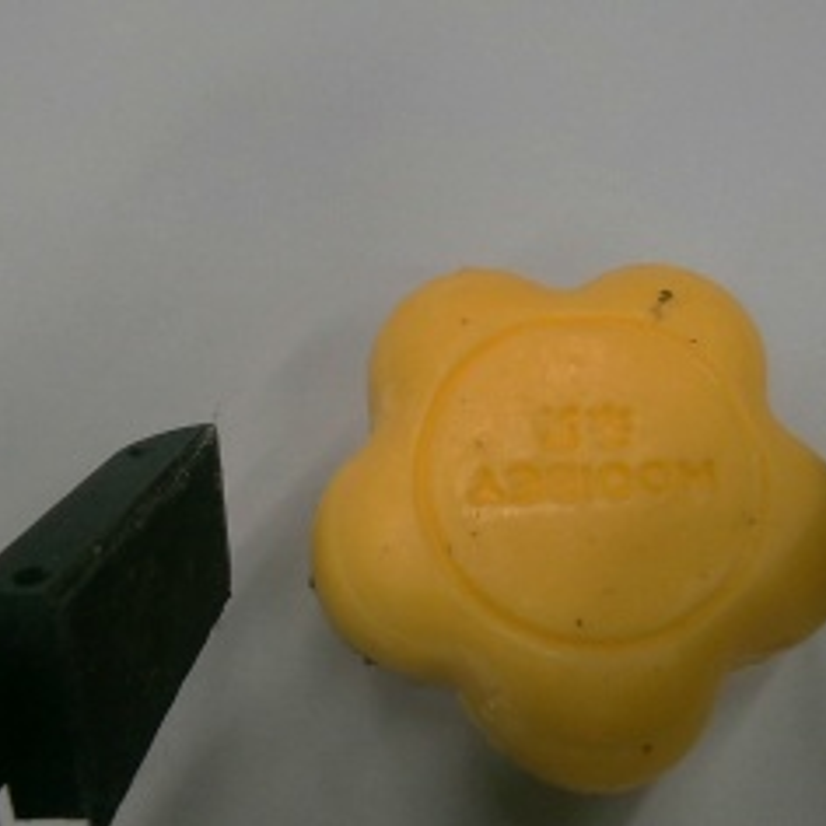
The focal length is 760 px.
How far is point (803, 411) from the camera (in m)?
0.124
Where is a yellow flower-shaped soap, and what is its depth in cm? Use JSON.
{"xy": [586, 530], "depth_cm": 8.2}
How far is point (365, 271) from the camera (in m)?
0.133
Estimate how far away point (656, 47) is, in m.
0.150
